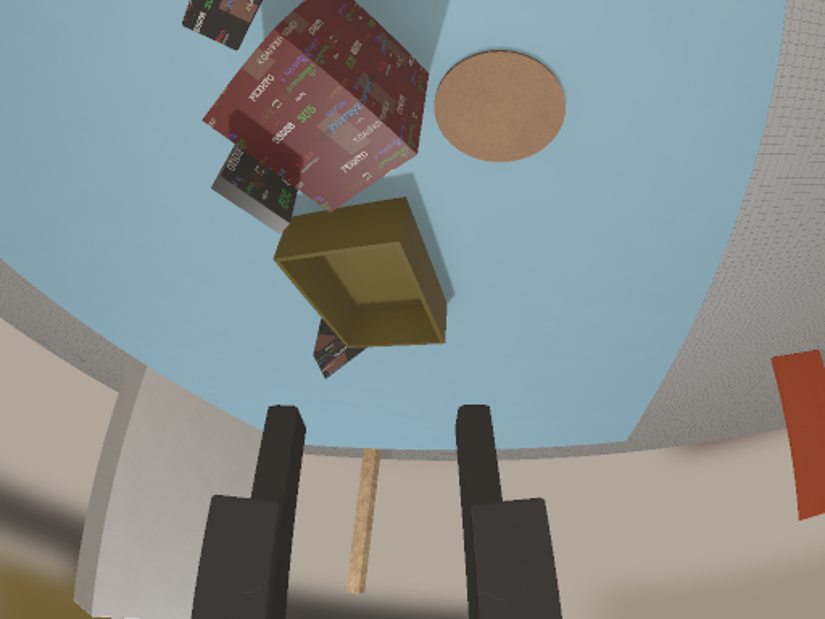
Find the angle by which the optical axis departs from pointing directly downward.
58°
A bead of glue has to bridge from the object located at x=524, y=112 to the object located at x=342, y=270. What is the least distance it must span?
7.6 cm
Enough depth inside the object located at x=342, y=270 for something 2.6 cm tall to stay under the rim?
Yes
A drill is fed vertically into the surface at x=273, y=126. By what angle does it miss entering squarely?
0°
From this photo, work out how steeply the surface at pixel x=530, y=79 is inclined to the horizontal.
0°
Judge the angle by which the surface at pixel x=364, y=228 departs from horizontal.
90°
